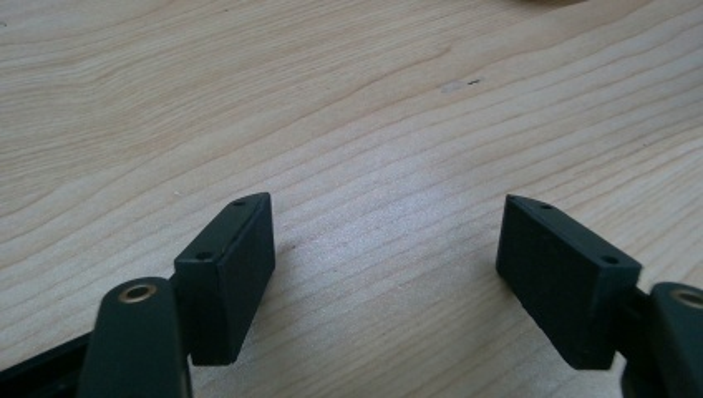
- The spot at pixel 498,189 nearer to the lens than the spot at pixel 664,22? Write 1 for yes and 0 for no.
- 1
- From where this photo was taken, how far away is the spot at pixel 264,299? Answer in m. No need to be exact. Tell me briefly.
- Approximately 0.10 meters.
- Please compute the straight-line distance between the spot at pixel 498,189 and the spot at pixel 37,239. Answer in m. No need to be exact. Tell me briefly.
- Best guess: 0.15 meters.
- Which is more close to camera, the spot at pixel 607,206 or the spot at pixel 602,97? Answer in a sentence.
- The spot at pixel 607,206 is closest.
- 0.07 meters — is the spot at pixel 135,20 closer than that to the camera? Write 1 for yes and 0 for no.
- 0
